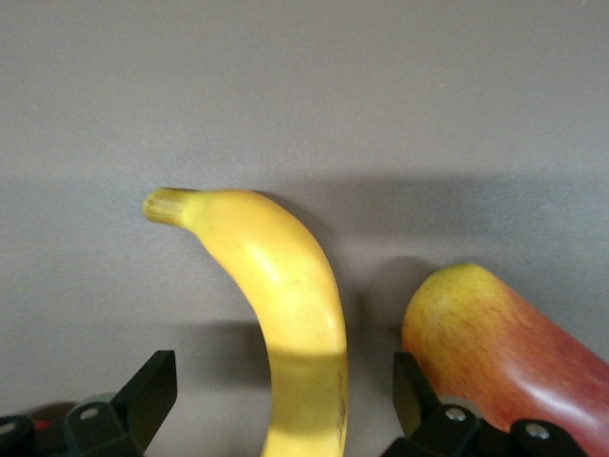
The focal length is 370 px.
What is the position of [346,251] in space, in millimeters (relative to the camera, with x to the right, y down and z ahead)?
(19, 9, 180)

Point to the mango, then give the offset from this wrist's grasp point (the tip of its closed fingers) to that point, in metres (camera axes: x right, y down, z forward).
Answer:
(504, 352), offset (0.081, -0.019, -0.034)

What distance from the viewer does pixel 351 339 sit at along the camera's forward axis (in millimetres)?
183

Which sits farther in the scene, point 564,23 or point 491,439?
point 564,23

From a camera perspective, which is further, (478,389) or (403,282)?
(403,282)

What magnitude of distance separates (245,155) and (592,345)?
0.192 meters

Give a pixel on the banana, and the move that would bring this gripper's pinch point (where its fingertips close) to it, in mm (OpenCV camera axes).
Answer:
(286, 305), offset (2, -35, -23)

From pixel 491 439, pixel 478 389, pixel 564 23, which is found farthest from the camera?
pixel 564 23

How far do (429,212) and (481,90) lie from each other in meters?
0.062

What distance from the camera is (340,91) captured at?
0.175 metres

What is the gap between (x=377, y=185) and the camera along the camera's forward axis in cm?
17.7

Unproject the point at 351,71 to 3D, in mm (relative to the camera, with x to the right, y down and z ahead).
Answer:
(21, -76, 174)

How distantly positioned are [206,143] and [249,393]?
12.7cm

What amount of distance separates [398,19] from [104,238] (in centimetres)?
17.8

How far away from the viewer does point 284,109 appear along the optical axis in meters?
0.177

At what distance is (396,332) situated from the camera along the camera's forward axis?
18.1 centimetres

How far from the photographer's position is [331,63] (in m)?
0.174

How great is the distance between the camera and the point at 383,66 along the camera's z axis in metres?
0.173

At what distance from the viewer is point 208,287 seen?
0.605 ft
